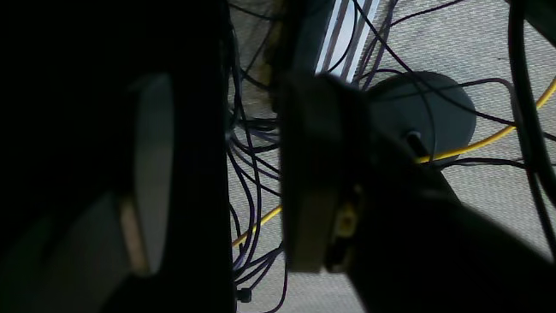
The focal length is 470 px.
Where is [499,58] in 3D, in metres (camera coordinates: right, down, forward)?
(0.330, -0.149, 0.722)

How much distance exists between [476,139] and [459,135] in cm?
3.7

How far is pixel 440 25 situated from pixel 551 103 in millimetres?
259

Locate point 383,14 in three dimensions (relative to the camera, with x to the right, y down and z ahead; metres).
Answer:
(0.143, -0.196, 0.641)

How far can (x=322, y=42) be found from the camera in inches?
23.89

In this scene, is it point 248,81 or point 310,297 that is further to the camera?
point 310,297

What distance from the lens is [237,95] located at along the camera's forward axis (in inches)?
26.55

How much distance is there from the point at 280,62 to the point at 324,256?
1.859 ft

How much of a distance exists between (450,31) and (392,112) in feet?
0.47

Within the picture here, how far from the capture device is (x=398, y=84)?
0.71 metres

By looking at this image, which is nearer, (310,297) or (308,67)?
(308,67)

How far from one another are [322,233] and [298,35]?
1.736 feet

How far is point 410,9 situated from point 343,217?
63.3 cm

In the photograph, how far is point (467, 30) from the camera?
688mm

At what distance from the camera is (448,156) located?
0.80 metres

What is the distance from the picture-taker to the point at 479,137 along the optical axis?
79.6 centimetres

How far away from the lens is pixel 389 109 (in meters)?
0.73

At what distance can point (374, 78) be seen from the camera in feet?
2.29

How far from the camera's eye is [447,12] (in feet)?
2.19

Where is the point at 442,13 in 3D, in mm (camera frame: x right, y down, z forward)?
(231, -204, 669)
